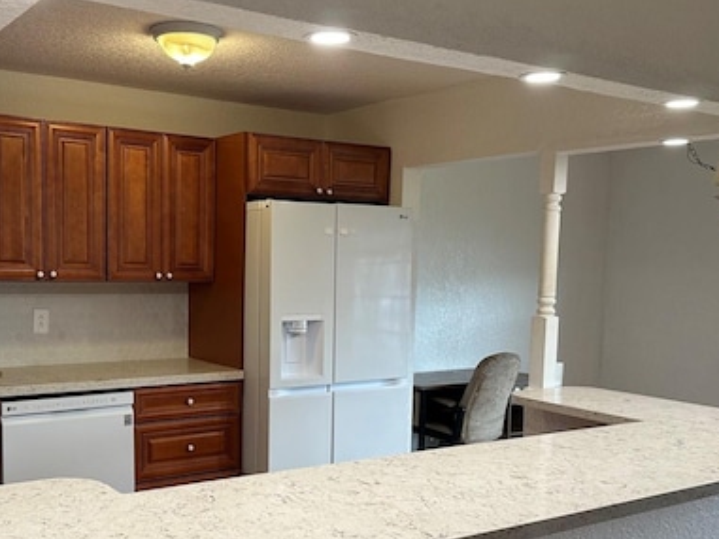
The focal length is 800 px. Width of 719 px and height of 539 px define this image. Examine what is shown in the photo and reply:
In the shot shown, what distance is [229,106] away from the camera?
15.5 ft

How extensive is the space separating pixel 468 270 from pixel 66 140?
3187 mm

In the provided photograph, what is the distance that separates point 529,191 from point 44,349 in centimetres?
388

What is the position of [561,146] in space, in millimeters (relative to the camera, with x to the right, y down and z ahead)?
(930, -567, 3965)

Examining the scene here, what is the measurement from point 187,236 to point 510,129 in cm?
174

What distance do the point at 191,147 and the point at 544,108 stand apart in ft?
5.84

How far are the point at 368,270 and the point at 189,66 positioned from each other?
55.3 inches

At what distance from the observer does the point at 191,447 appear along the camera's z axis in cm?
396

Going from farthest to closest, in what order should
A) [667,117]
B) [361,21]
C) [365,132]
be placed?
[365,132], [667,117], [361,21]

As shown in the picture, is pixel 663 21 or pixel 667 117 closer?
pixel 663 21

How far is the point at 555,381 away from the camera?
154 inches

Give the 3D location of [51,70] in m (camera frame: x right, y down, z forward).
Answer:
(-1.52, -0.99, 3.93)

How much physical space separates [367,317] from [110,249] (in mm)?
1387

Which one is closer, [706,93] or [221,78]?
[706,93]

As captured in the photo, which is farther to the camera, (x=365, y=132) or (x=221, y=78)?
(x=365, y=132)

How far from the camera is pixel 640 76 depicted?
2324 mm

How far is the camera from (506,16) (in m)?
2.01

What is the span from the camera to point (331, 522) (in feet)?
5.36

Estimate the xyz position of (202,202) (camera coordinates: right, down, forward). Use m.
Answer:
(-0.85, -0.36, 4.31)

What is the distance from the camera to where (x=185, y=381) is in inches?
154

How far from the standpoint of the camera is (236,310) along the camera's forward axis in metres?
4.19

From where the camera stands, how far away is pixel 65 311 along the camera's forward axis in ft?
13.6

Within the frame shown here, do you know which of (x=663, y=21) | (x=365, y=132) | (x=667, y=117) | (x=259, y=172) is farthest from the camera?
(x=365, y=132)
